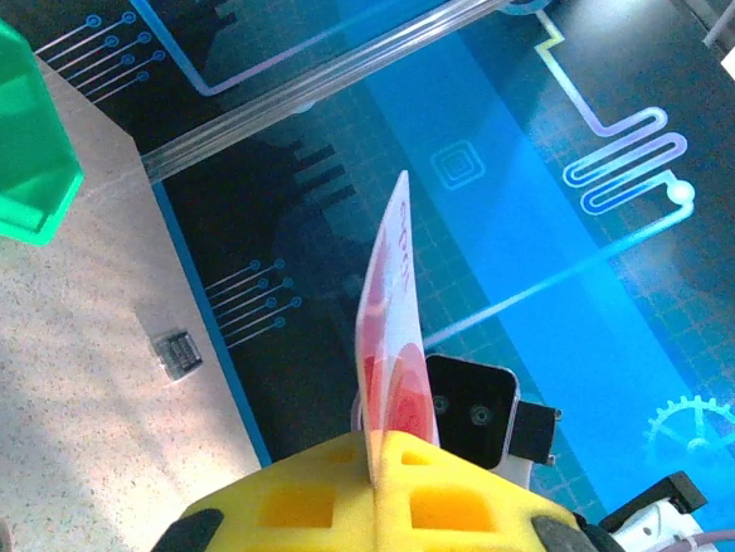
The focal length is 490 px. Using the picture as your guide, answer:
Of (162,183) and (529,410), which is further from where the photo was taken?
(162,183)

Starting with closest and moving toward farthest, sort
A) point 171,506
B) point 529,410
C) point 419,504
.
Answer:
point 419,504 → point 529,410 → point 171,506

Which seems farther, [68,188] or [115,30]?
[115,30]

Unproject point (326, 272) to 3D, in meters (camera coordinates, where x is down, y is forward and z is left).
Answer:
(-0.005, 0.821, 0.068)

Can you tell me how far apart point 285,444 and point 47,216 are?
1.634ft

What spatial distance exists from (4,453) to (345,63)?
2.568ft

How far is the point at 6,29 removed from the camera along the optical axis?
1.313ft

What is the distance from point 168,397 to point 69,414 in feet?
0.52

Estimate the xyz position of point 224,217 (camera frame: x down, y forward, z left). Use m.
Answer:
(-0.104, 0.872, 0.254)

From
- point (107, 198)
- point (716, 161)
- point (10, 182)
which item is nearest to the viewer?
point (10, 182)

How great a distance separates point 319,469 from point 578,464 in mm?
743

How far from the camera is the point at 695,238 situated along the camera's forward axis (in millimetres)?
765

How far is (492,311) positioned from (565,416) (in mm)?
187

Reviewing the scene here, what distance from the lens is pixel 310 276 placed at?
82.3 centimetres

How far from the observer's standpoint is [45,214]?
1.272ft

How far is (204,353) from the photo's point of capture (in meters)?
0.68

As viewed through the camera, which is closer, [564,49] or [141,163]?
[141,163]

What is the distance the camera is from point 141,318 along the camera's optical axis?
555 millimetres

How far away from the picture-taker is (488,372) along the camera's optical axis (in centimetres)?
20.5

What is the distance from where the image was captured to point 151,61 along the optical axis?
2.373ft

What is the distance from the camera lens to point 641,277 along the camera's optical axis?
75.9 centimetres

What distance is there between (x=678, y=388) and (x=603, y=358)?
0.11 metres

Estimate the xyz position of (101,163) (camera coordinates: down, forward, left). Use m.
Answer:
(-0.152, 0.659, 0.360)
